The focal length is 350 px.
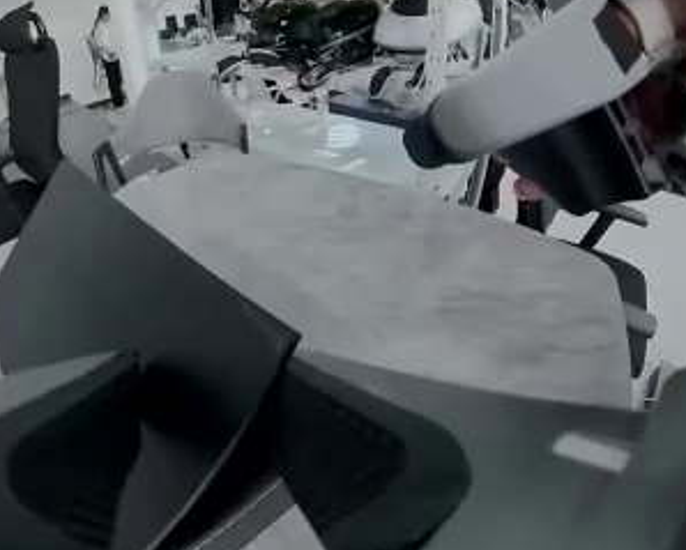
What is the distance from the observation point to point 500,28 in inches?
45.30

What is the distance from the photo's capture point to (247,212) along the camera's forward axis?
45.1 centimetres

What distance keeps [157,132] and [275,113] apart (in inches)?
42.95

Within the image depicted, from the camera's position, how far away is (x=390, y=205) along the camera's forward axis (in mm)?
478

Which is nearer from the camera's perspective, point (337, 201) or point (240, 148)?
point (337, 201)

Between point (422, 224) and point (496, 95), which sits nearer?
point (496, 95)

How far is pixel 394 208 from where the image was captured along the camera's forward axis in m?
0.48

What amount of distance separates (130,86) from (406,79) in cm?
212.3

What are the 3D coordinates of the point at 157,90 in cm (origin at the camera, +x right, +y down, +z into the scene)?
(-63.5, -66.1, 100.7)

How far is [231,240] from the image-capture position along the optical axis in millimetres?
405

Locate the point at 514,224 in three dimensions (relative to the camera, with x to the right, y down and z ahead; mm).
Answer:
(218, -55, 459)

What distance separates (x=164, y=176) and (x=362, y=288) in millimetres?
395

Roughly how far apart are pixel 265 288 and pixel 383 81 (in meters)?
0.84

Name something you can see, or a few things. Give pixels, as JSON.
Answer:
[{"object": "lid", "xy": [134, 293]}]

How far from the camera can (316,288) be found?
1.178ft

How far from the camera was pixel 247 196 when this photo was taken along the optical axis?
48.2 centimetres

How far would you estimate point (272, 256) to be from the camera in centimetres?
38.9
